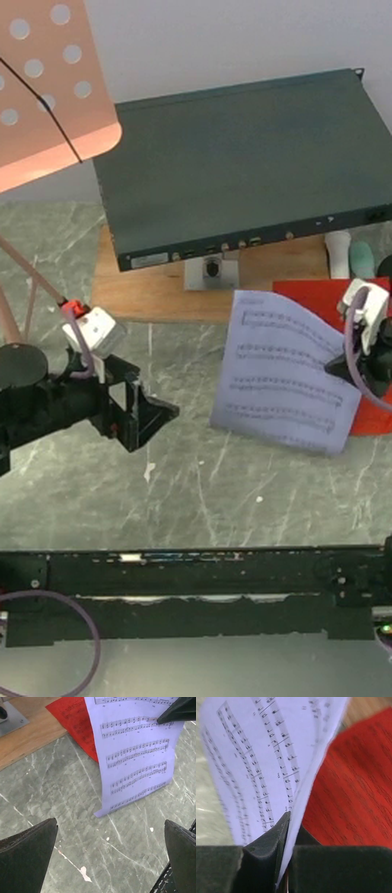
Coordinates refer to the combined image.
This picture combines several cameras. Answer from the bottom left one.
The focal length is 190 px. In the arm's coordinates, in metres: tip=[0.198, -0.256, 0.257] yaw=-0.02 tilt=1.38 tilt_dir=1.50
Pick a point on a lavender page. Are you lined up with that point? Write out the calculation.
Lavender page: pixel (131, 753)
Going straight down, the gripper lands at: (81, 867)
Error right in the image ~ 0.066 m
Error up in the image ~ 0.200 m
Image right, in the arm's axes = (cos(yaw), sin(yaw)) = (cos(-0.02), sin(-0.02)) = (1.000, -0.020)
Image up, in the arm's axes = (-sin(yaw), cos(yaw)) = (0.020, 1.000)
Move = error right * image right + error up * image up = 0.066 * (1.000, -0.020) + 0.200 * (0.020, 1.000) = (0.070, 0.199) m
Target = tip + move = (0.198, -0.256) + (0.070, 0.199) = (0.268, -0.057) m
Distance to move = sqrt(0.070**2 + 0.199**2) = 0.211 m
Lined up (within 0.02 m)? 0.211 >= 0.02, so no
